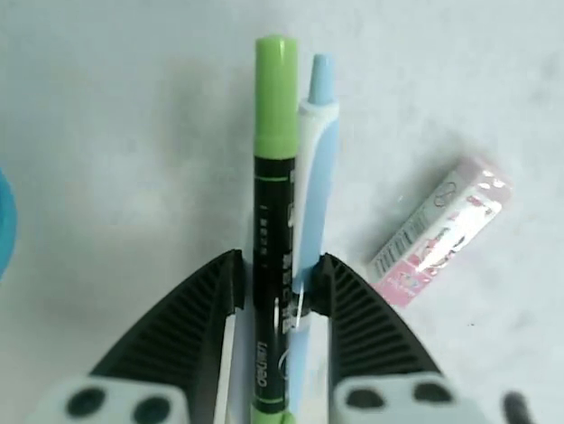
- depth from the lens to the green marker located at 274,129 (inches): 4.4
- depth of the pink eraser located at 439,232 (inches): 6.1
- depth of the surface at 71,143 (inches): 6.4
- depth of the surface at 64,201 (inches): 6.7
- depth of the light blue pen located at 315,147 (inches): 4.8
